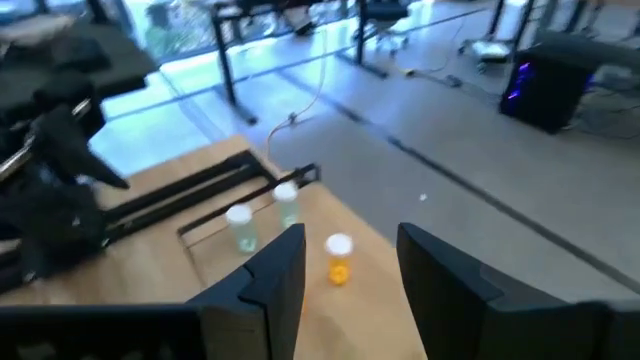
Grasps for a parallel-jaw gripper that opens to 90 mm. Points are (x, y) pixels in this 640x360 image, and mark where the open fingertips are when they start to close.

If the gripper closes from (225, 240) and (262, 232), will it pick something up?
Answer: Yes

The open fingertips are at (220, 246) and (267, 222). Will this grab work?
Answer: Yes

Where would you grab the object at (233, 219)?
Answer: [[222, 236], [262, 225]]

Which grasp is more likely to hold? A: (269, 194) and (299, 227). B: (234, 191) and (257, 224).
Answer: A

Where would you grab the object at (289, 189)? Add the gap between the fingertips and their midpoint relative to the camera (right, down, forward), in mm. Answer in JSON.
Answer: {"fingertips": [[267, 210], [305, 206]], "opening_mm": 47, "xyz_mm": [-49, 34, 397]}

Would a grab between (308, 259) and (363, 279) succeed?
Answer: Yes

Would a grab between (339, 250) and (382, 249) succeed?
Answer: No

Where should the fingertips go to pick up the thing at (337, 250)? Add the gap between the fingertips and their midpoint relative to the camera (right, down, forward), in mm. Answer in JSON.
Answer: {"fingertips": [[317, 261], [359, 263]], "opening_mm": 45, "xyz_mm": [13, 86, 339]}

